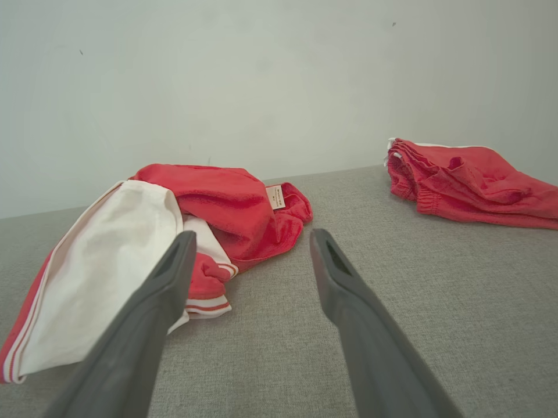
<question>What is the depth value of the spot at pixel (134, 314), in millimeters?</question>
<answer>~66 mm</answer>
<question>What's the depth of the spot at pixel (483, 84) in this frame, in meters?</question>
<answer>~0.576 m</answer>
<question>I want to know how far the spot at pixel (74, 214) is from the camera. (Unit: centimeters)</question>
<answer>~43.2 cm</answer>
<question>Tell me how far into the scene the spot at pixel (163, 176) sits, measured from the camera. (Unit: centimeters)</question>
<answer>~25.3 cm</answer>
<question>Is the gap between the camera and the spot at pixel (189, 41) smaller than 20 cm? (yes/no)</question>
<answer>no</answer>
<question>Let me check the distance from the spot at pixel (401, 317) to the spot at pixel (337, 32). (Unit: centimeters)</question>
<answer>~50.9 cm</answer>
